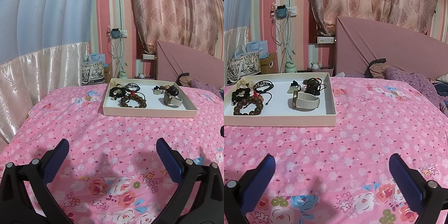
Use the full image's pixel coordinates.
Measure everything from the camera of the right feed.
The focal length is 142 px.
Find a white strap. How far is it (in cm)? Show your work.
Pixel: (305, 102)
Edge pixels: (296, 99), (319, 103)
Span in pixels = sqrt((319 - 296)^2 + (103 - 99)^2) = 23 px
Real span: about 5.6 cm
Depth = focal length * real span / span in pixels = 142 * 5.6 / 23 = 34.6 cm
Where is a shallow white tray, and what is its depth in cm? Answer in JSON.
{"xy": [274, 121], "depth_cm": 29.0}
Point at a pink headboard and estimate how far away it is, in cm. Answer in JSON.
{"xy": [395, 48], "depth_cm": 116.2}
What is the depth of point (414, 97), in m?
0.441
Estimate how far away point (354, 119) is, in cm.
33.5
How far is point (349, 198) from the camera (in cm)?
18.5
